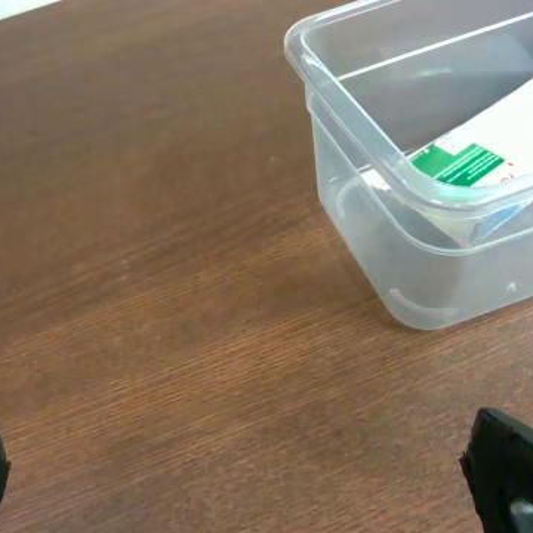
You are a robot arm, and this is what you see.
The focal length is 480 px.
[request] By how much should the gripper move forward to bring its tips level with the box at (407, 64)?
A: 7.7 inches B: 4.5 inches C: 1.6 inches D: 2.7 inches
[reply] A
[request] What lateral offset do the fingertips have to make up to be aligned with the box at (407, 64)?
A: 3.4 inches left B: 3.4 inches right
[reply] B
